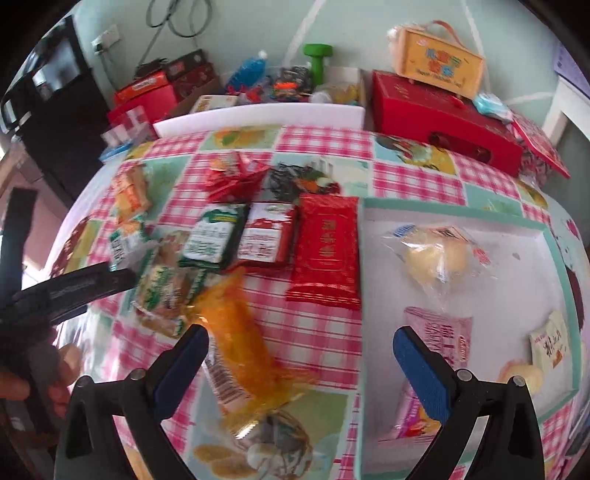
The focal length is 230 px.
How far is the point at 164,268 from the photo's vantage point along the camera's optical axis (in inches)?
7.26

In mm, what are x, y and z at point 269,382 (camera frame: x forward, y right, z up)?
(140, -21, -84)

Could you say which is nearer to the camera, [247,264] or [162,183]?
[247,264]

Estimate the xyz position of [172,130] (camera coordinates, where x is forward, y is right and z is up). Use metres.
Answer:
(0.347, -0.253, 0.259)

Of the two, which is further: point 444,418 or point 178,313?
point 178,313

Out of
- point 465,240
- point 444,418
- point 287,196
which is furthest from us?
point 287,196

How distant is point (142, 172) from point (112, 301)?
0.19m

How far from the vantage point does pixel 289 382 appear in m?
0.15

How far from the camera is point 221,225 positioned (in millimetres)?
197

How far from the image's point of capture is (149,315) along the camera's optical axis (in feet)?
0.56

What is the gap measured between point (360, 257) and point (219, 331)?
0.12m

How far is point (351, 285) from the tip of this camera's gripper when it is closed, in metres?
0.07

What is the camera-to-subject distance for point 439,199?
0.734 feet

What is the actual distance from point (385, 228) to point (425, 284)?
7.3cm

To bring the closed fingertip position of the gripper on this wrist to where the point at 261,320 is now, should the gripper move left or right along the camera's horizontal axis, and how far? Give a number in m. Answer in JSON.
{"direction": "left", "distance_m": 0.032}

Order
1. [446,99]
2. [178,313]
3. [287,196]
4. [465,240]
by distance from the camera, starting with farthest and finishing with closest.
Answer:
[446,99] > [287,196] > [178,313] > [465,240]

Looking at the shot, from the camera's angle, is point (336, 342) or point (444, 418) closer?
point (444, 418)

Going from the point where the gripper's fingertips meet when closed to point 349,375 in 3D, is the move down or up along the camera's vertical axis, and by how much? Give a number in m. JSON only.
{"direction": "down", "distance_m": 0.051}

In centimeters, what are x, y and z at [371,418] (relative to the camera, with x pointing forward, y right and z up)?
(13.3, 5.4, -11.8)

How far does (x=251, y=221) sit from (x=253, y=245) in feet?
0.08

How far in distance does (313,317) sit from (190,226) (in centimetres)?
16.7

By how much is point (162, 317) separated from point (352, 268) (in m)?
0.17

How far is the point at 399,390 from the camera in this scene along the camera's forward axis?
14.2 cm

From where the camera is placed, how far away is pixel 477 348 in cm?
14.4

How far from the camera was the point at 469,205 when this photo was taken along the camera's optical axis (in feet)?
0.71

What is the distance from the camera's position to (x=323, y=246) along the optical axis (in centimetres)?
19.7

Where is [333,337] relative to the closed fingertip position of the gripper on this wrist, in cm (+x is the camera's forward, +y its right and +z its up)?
(4.1, 2.6, -2.4)
